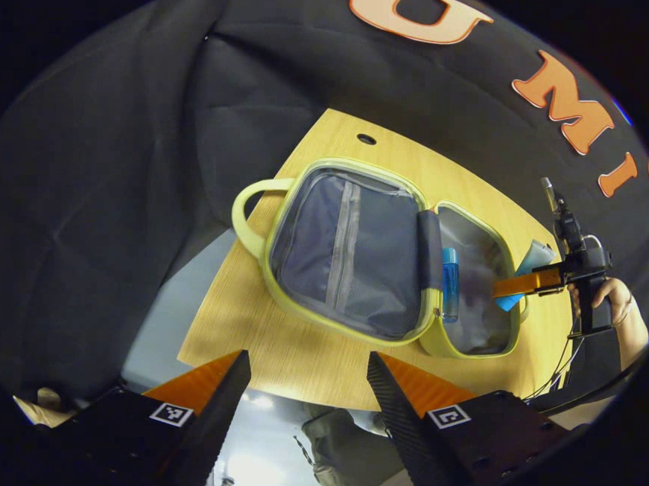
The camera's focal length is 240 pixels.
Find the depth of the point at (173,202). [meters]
0.730 metres
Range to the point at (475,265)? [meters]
0.473 metres
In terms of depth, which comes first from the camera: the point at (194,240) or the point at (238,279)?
the point at (238,279)
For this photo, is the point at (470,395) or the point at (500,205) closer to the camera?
the point at (470,395)
